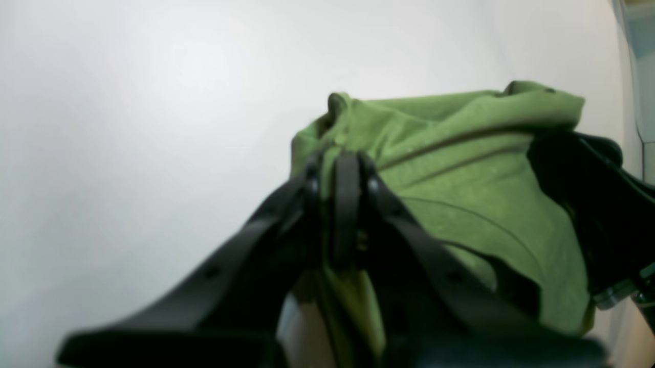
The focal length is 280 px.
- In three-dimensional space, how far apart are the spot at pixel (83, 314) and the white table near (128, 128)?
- 2.5 inches
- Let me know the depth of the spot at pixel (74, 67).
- 3.6 inches
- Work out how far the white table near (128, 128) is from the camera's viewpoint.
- 3.8 inches
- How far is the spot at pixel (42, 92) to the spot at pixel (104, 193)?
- 1.4 inches
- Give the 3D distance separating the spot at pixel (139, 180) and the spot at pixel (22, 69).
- 1.8 inches
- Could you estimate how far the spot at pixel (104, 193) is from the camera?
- 3.7 inches
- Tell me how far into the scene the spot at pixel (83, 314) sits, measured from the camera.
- 3.5 inches
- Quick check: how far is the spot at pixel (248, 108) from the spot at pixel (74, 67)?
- 2.3 inches
